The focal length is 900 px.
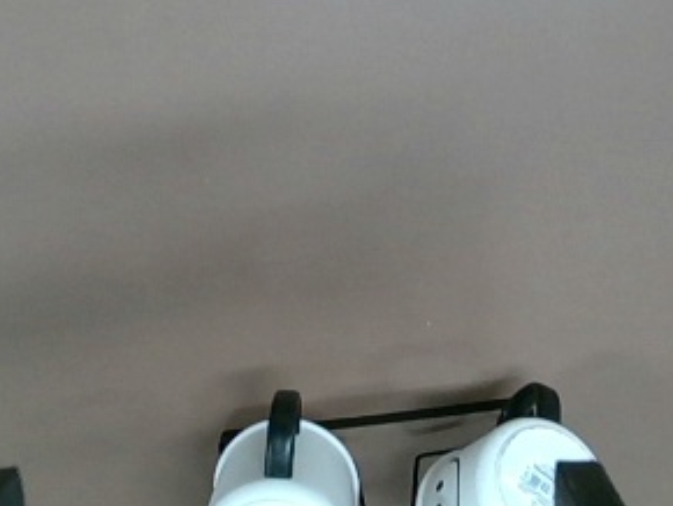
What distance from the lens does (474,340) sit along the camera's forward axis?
0.64 m

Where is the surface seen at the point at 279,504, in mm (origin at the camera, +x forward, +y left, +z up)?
(522, 32, -140)

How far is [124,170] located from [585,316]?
33.6 centimetres

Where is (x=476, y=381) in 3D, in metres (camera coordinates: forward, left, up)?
(0.654, -0.100, -0.091)

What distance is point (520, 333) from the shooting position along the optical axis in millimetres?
643

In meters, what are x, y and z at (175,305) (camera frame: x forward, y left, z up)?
(0.638, 0.113, -0.035)

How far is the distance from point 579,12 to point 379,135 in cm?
15.4

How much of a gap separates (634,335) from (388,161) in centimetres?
21.6

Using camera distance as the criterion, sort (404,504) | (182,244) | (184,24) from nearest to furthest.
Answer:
(184,24) < (182,244) < (404,504)

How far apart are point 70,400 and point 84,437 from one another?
30mm

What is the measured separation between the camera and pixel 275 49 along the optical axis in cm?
58.3

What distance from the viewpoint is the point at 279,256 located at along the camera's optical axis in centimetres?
62.7

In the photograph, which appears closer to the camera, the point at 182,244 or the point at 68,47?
the point at 68,47

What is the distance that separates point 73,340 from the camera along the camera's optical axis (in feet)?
2.12

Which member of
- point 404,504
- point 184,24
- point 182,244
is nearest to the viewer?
point 184,24

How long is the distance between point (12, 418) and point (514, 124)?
1.356 ft

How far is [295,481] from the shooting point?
53.6 cm

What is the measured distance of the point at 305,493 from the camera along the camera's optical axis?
528 millimetres

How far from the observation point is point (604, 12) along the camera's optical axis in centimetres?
57.3

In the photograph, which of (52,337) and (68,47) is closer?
(68,47)

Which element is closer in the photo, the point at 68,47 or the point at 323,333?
the point at 68,47

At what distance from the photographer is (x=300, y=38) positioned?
580mm

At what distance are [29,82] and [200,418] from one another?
0.27 metres
